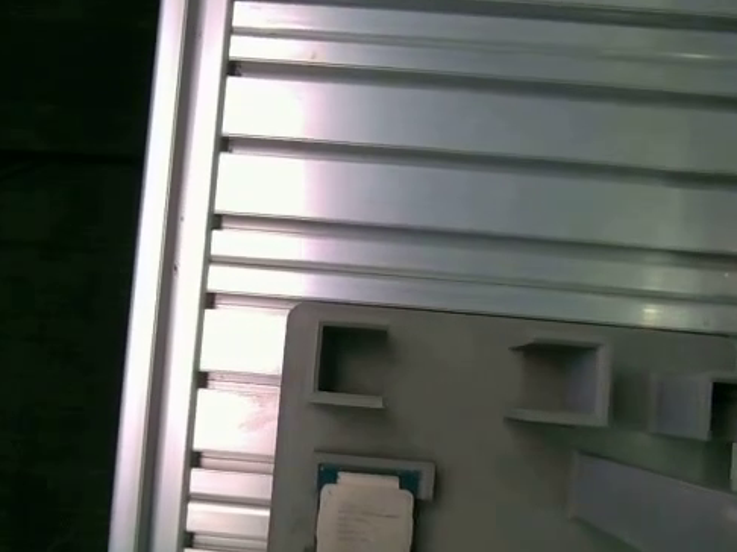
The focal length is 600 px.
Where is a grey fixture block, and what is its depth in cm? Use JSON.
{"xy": [566, 369], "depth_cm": 28.3}
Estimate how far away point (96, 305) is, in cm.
114.2
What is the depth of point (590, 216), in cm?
29.6
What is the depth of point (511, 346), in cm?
28.6
